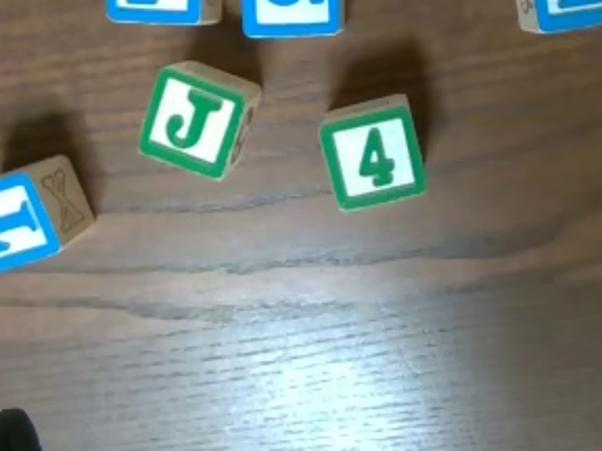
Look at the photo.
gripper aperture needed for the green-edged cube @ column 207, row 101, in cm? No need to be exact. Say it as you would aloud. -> three centimetres
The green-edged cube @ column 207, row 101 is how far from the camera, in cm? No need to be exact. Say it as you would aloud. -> twenty-two centimetres
